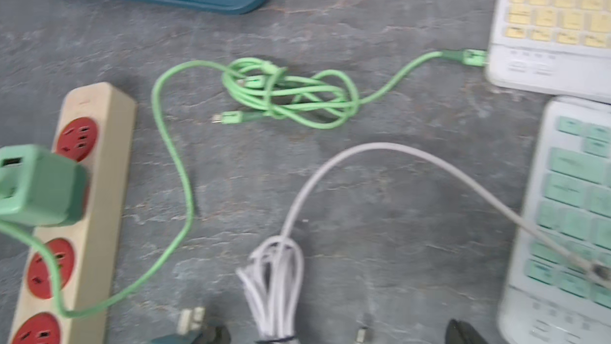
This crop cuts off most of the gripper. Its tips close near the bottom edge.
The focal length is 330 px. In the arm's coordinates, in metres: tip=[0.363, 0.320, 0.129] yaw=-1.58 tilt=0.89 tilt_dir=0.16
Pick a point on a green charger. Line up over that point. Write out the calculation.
Green charger: pixel (34, 185)
Spot straight below the gripper: (378, 323)
Gap right in the image ≈ -0.196 m
Gap up in the image ≈ 0.068 m
Image right, in the arm's axes = (cos(yaw), sin(yaw)) = (cos(-1.58), sin(-1.58)) = (-0.009, -1.000)
Image up, in the arm's axes = (-sin(yaw), cos(yaw)) = (1.000, -0.009)
Move = gap right × image right + gap up × image up = -0.196 × (-0.009, -1.000) + 0.068 × (1.000, -0.009) = (0.070, 0.195) m
Goal = tip + move = (0.363, 0.320) + (0.070, 0.195) = (0.433, 0.515) m
Distance to move = √(0.070² + 0.195²) = 0.207 m
Lined up before the move (within 0.02 m)? 0.207 ≥ 0.02, so no
